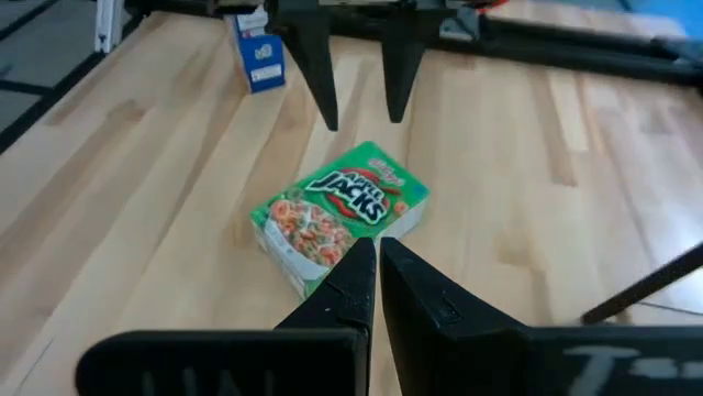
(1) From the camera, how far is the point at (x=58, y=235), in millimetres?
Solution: 283
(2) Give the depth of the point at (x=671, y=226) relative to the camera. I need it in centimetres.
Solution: 31.8
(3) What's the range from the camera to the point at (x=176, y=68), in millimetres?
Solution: 428
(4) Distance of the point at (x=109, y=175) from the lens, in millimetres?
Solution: 323
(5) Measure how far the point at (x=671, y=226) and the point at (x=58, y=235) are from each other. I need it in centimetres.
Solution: 52.3
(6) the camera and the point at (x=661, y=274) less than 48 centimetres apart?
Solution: yes
